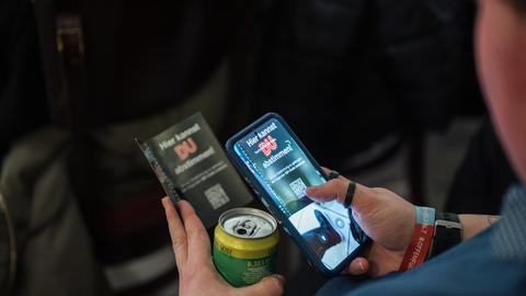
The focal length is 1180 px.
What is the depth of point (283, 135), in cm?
119.8
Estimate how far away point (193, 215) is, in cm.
119.4
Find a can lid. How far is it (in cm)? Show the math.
Position in the image: (248, 223)
Edge pixels: (219, 220), (276, 226)
Span in pixels = √((276 - 219)² + (226 - 220)²) = 57 px
True span ≈ 5.6 cm
Distance from the camera = focal length · true span / span in pixels = 1180 · 5.6 / 57 = 115.9 cm
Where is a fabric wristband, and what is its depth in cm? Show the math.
Position in the image: (420, 238)
Edge pixels: (410, 269), (430, 207)
Span in pixels = √((430 - 410)² + (269 - 207)²) = 65 px
True span ≈ 6.5 cm
Distance from the camera = focal length · true span / span in pixels = 1180 · 6.5 / 65 = 118.0 cm
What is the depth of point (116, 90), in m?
1.555
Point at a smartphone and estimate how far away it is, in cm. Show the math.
Position in the image: (288, 195)
Edge pixels: (247, 127), (346, 264)
Span in pixels = √((346 - 247)² + (264 - 127)²) = 169 px
True span ≈ 16.9 cm
Distance from the camera = focal length · true span / span in pixels = 1180 · 16.9 / 169 = 118.0 cm
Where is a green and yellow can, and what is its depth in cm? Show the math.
Position in the image: (246, 246)
Edge pixels: (240, 286), (249, 208)
Span in pixels = √((249 - 240)² + (286 - 208)²) = 79 px
True span ≈ 7.6 cm
Distance from the camera = focal length · true span / span in pixels = 1180 · 7.6 / 79 = 113.5 cm
